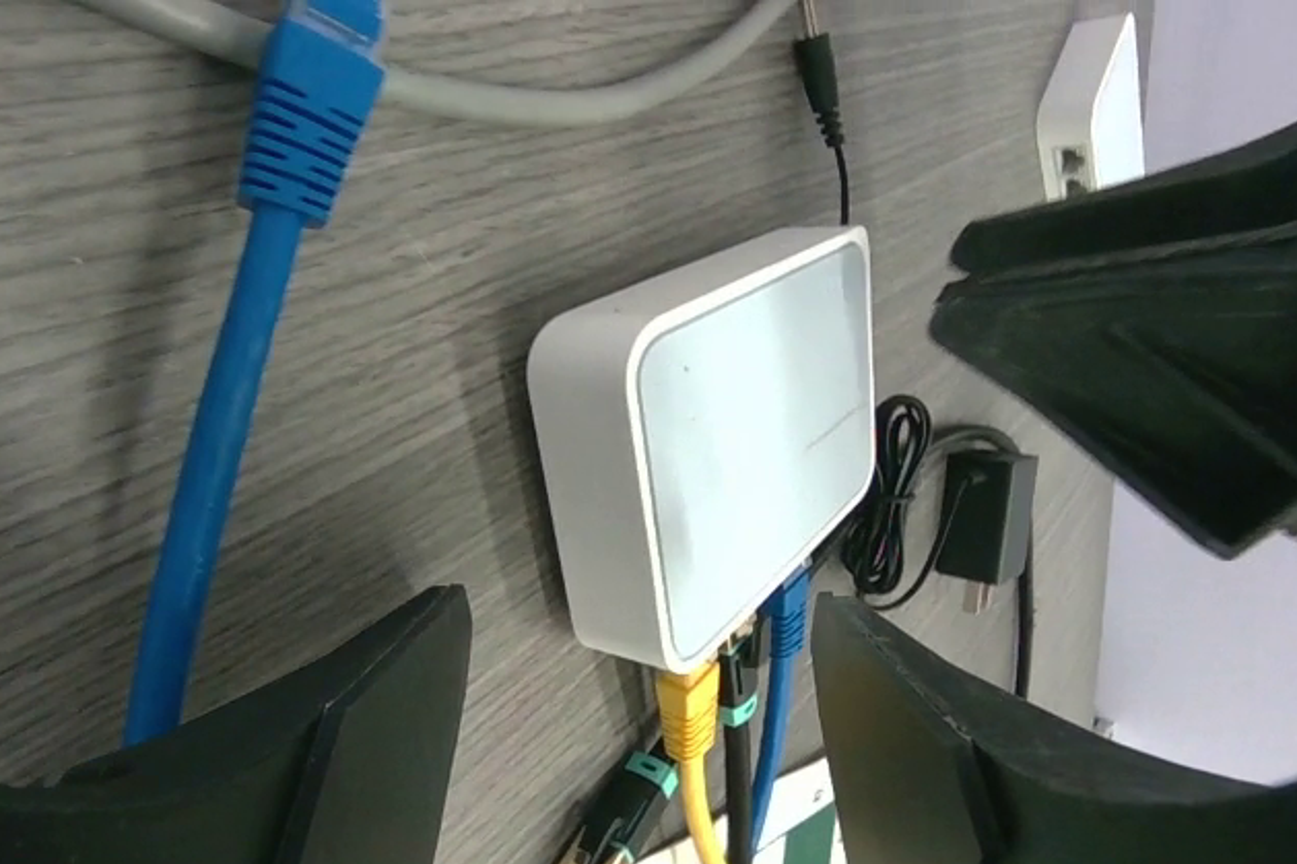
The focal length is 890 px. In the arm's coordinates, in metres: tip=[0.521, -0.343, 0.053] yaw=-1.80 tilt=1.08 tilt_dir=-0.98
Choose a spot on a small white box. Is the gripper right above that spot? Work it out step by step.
Small white box: pixel (700, 380)
Where the gripper would land: (504, 576)
Gap right in the picture ~ 0.024 m
Gap up in the picture ~ 0.036 m
Picture right, in the arm's axes = (cos(yaw), sin(yaw)) = (cos(-1.80), sin(-1.80)) = (-0.227, -0.974)
Picture up, in the arm's axes = (-sin(yaw), cos(yaw)) = (0.974, -0.227)
Move = gap right * picture right + gap up * picture up = 0.024 * (-0.227, -0.974) + 0.036 * (0.974, -0.227) = (0.030, -0.032) m
New position = tip + move = (0.521, -0.343) + (0.030, -0.032) = (0.551, -0.375) m
Distance to move = sqrt(0.030**2 + (-0.032)**2) = 0.044 m
Lined up (within 0.02 m)? 0.044 >= 0.02, so no
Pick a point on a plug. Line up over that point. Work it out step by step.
Plug: pixel (990, 475)
Where the gripper would land: (504, 576)
Gap right in the picture ~ 0.228 m
Gap up in the picture ~ -0.005 m (as if seen from straight overhead; perspective puts the point's pixel above the landing spot)
Picture right, in the arm's axes = (cos(yaw), sin(yaw)) = (cos(-1.80), sin(-1.80)) = (-0.227, -0.974)
Picture up, in the arm's axes = (-sin(yaw), cos(yaw)) = (0.974, -0.227)
Move = gap right * picture right + gap up * picture up = 0.228 * (-0.227, -0.974) + (-0.005) * (0.974, -0.227) = (-0.057, -0.221) m
New position = tip + move = (0.521, -0.343) + (-0.057, -0.221) = (0.464, -0.564) m
Distance to move = sqrt((-0.057)**2 + (-0.221)**2) = 0.228 m
Already lined up (within 0.02 m)? 0.228 >= 0.02, so no
